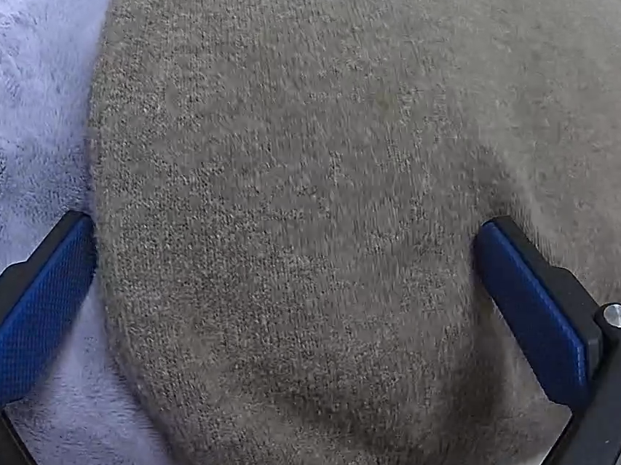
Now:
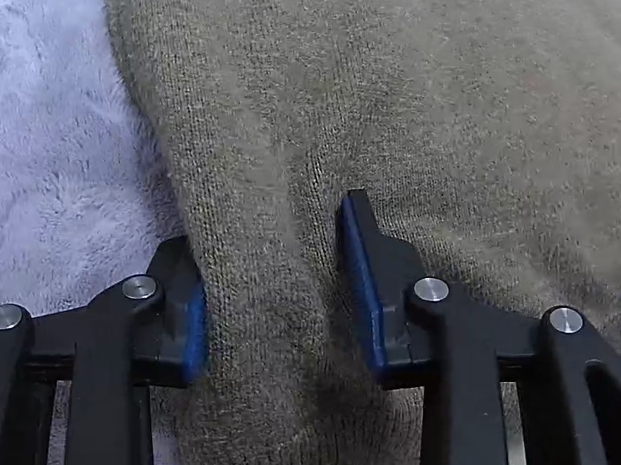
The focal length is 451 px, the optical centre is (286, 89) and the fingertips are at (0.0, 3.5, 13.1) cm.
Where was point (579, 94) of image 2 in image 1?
out of view
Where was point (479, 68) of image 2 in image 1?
[543, 85]
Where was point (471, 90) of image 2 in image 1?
[536, 112]
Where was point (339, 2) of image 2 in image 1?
[394, 3]
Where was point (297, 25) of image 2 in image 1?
[350, 31]
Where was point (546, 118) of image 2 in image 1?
[608, 143]
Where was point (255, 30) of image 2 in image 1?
[300, 40]
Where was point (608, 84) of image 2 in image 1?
out of view
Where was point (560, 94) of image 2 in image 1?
[619, 115]
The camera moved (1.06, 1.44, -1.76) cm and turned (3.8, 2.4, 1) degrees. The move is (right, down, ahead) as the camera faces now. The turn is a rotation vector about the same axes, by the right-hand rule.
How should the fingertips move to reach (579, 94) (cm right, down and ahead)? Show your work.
Same point in image 1: out of view, so can't triangulate
Depth ~ 16.0 cm
Right of the camera ~ 12.3 cm
Down from the camera ~ 0.2 cm
Offset = (right, down, depth) - fingertips = (12.3, 0.2, 16.0) - (0.0, 3.5, 13.1) = (12.3, -3.3, 2.9) cm
Would closing now pinch that exact spot? no
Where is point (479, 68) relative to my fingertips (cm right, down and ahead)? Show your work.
Same point in image 1: (543, 85)
Lens distortion: significant, but it mostly cancels in the depth
Corrected for the turn = (543, 85) rotated by (-3.8, -2.4, -1) degrees = (519, 110)
Disparity in y = 110 - 68 = 42 px
Pixels from centre = 110 - 89 = 21 px
Depth = (focal length * move down - pixels from centre * move ahead) / disparity = (451 * 1.44 - 21 * (-1.76)) / 42 = (649.44 - (-36.96)) / 42 = 686.4 / 42 = 16.3 cm
Right of the camera ~ 7.5 cm
Down from the camera ~ -0.8 cm
Offset = (right, down, depth) - fingertips = (7.5, -0.8, 16.3) - (0.0, 3.5, 13.1) = (7.5, -4.3, 3.2) cm
Would closing now pinch that exact spot? no
